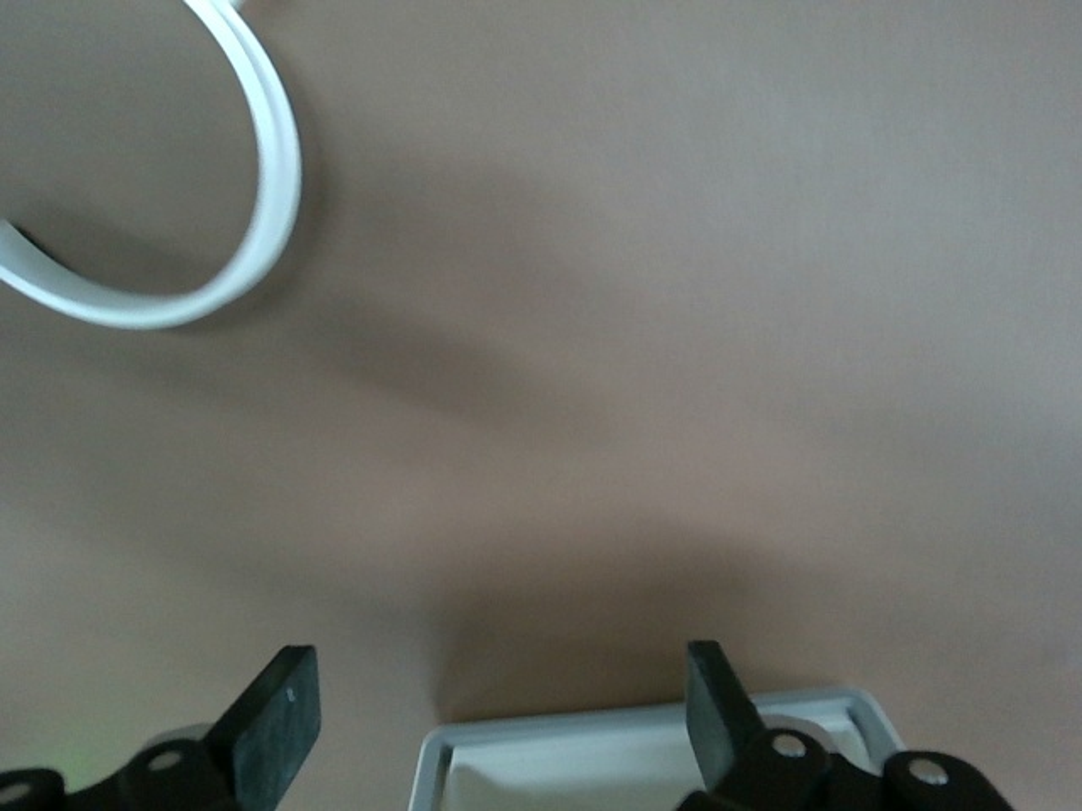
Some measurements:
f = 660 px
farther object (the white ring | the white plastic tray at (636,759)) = The white plastic tray
